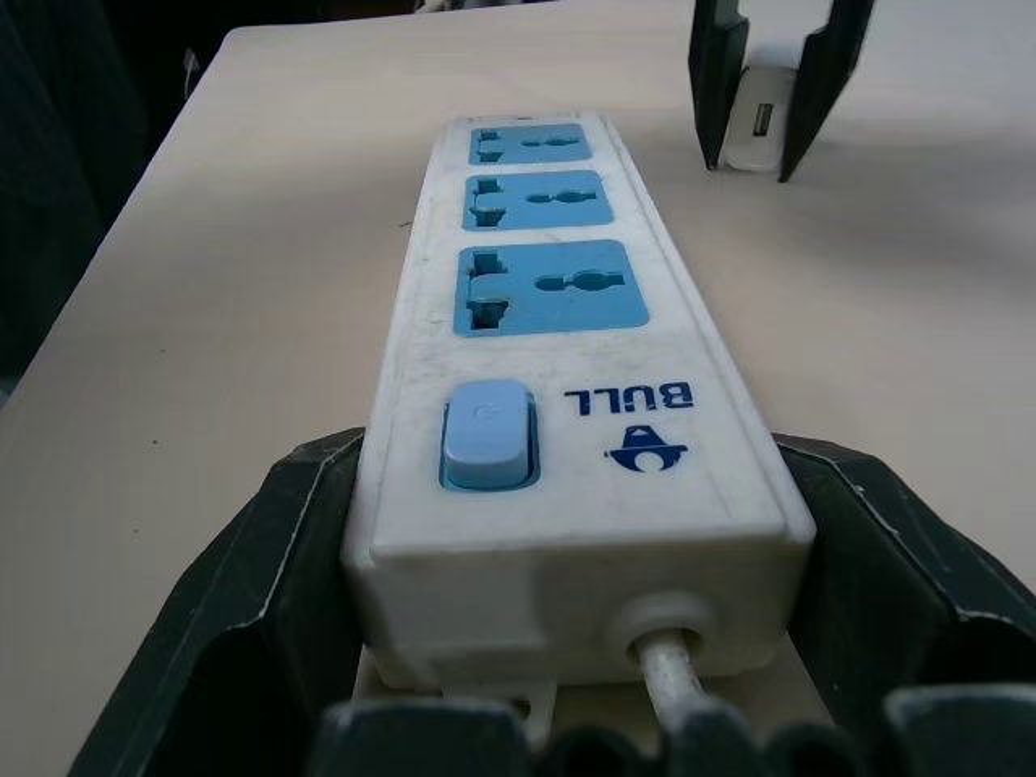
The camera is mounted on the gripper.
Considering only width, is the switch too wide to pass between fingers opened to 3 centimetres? nope
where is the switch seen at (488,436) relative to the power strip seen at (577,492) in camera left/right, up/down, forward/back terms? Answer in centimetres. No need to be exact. 1 centimetre to the left / 1 centimetre up / 0 centimetres forward
